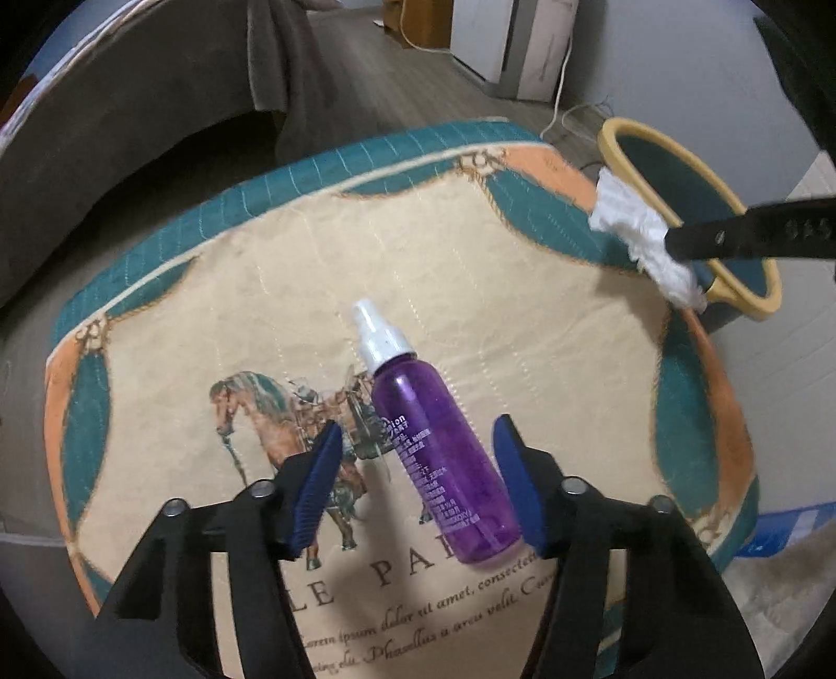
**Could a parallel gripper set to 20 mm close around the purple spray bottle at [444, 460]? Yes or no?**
no

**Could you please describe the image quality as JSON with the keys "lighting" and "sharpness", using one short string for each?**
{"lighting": "dim indoor light", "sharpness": "slightly soft"}

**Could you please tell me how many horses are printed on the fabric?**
One horse

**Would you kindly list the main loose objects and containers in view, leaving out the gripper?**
There is a purple bottle with a white top, a crumpled white tissue, and a dark bin with a yellow rim.

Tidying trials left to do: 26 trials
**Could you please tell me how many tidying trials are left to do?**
There are 26 trials left to do.

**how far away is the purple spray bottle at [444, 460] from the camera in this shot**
112 mm

